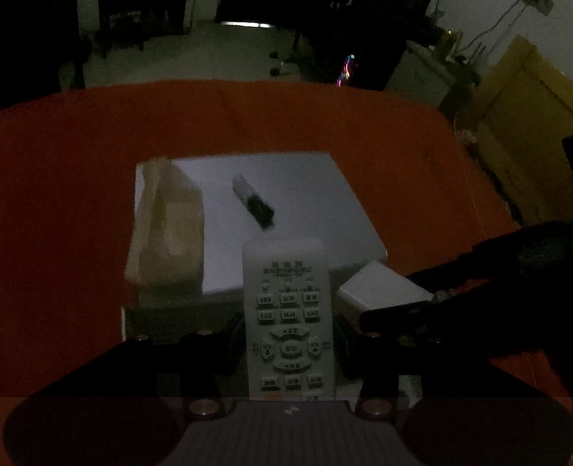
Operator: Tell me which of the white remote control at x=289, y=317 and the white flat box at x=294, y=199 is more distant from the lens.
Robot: the white flat box
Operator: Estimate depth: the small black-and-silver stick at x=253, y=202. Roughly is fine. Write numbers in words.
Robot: forty centimetres
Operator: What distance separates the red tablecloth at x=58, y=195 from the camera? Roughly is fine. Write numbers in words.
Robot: thirty-nine centimetres
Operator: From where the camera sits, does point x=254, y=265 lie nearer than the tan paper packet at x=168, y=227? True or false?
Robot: true
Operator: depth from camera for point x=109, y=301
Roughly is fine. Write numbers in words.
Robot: thirty-two centimetres
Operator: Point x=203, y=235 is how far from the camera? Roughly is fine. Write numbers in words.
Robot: thirty-five centimetres
